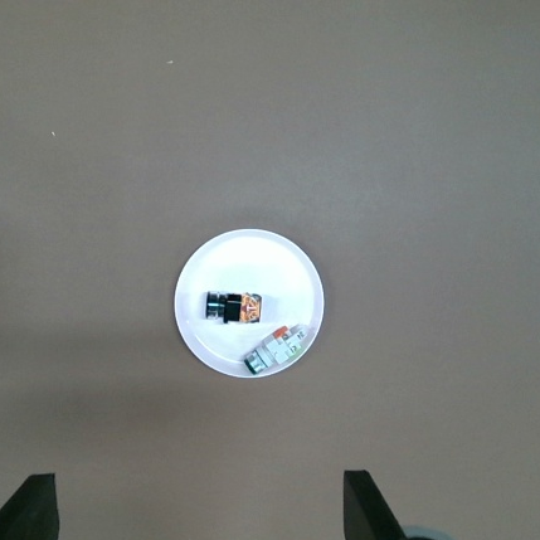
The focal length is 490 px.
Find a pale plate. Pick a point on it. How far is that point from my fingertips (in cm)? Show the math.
Where the fingertips would meet: at (199, 481), depth: about 16.4 cm
Pale plate: at (252, 261), depth: about 61.3 cm
Forward = object depth - fingertip depth = 61.3 - 16.4 = 44.9 cm
Right of the fingertips: about 3.7 cm
Down from the fingertips: about -11.4 cm
Straight-line distance = sqrt(forward^2 + right^2 + down^2) = sqrt(44.9^2 + 3.7^2 + (-11.4)^2) = 46.5 cm
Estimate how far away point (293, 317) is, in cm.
62.1
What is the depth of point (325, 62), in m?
0.591
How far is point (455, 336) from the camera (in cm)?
62.7
